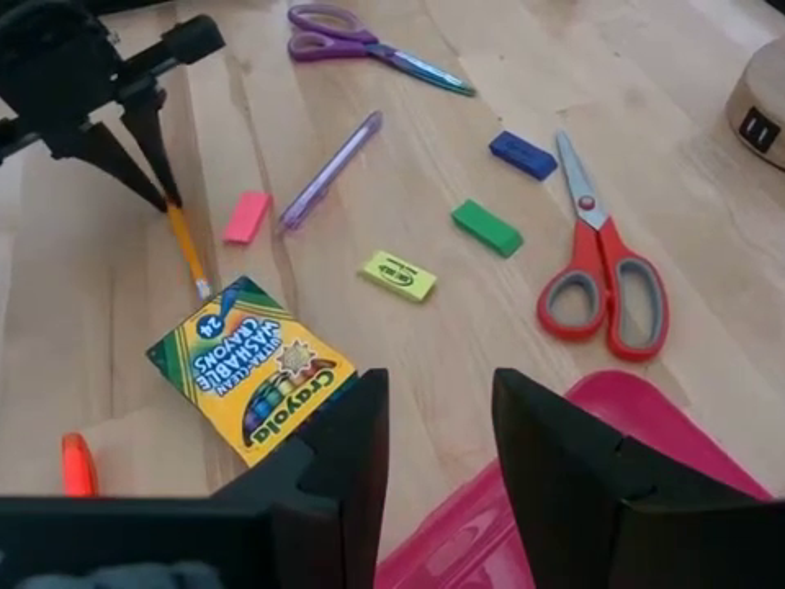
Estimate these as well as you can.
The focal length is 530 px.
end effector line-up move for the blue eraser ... Right by 79 mm and up by 21 mm.
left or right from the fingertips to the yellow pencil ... Left.
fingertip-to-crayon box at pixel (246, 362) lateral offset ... Left by 88 mm.
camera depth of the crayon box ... 286 mm.
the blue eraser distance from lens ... 393 mm.
